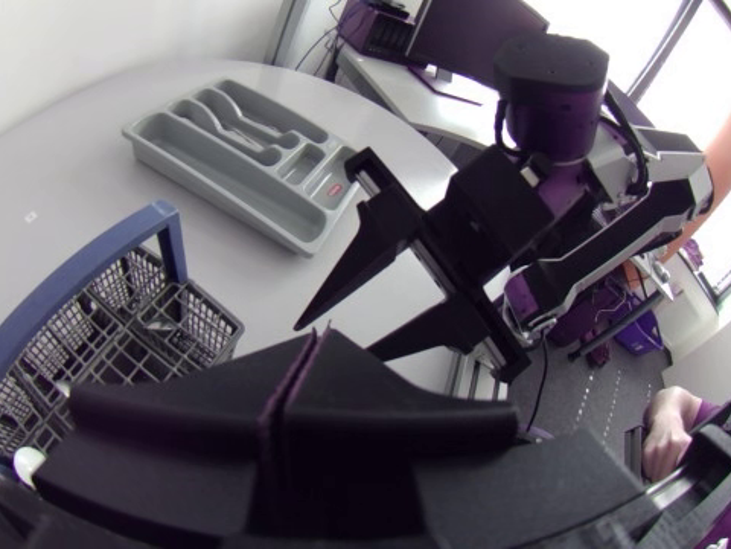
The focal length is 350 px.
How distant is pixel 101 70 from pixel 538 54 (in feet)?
2.772

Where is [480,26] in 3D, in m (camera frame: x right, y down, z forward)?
(0.471, -0.931, 1.024)

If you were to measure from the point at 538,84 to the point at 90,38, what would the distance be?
31.85 inches

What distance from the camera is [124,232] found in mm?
155

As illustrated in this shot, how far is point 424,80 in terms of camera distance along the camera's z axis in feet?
4.017

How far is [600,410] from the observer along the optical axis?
1605 mm

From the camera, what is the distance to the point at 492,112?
139.5 centimetres

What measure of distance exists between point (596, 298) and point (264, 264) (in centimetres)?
155.3

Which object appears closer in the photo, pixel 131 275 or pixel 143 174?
pixel 131 275

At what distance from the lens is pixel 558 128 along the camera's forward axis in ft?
0.490

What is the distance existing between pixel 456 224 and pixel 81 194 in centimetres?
49.8

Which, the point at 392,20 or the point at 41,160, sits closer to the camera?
the point at 41,160

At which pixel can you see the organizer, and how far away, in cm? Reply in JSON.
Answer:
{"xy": [241, 138], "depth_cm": 53.4}

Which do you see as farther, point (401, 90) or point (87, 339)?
point (401, 90)

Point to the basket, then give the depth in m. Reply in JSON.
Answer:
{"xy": [89, 343], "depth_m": 0.189}

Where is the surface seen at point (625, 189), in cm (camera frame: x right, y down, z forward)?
(17.4, -5.1, 17.6)

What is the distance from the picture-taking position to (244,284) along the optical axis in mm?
411

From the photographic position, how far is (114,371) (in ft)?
0.619

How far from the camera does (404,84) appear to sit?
1.115 meters
